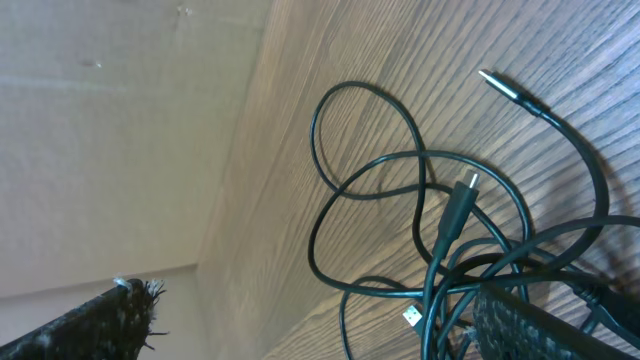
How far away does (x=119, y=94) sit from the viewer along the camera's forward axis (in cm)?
49.3

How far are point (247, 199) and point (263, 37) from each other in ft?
0.926

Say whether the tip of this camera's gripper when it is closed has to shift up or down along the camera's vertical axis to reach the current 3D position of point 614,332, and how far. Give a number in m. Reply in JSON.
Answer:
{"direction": "down", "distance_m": 0.039}

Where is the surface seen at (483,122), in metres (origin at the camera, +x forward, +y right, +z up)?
(0.213, 0.109, 0.037)

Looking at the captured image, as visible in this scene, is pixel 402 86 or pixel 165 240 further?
pixel 165 240

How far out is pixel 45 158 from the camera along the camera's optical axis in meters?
0.532

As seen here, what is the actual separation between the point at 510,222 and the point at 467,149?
0.181 feet

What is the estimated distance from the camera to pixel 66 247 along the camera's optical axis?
743 millimetres

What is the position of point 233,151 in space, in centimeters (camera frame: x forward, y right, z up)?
(65.4, -16.9, 5.4)

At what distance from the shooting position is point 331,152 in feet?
1.186

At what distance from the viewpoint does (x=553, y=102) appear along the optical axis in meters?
0.178

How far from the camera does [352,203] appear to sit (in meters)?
0.337

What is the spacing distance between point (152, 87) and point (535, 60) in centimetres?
50.4

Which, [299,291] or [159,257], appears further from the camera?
[159,257]

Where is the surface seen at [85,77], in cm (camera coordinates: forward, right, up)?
(45.4, -32.7, 14.3)

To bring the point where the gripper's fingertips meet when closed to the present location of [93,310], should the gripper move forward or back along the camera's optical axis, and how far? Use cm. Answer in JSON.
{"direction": "back", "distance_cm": 2.4}

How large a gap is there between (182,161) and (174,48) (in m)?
0.252

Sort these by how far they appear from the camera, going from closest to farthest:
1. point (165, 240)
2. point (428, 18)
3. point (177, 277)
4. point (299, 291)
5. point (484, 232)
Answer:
point (484, 232)
point (428, 18)
point (299, 291)
point (165, 240)
point (177, 277)

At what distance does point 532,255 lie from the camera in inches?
7.46

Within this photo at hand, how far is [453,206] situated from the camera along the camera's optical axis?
13.9 cm

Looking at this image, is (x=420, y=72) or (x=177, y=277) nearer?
(x=420, y=72)

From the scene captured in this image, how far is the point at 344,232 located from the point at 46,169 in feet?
1.764

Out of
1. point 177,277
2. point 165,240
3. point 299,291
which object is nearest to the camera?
point 299,291

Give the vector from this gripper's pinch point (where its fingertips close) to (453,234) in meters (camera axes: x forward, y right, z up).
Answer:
(0.045, 0.059, 0.011)

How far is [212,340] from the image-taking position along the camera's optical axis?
37.46 inches

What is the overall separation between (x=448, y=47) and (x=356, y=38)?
4.26 inches

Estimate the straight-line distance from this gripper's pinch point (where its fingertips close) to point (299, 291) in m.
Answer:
0.380
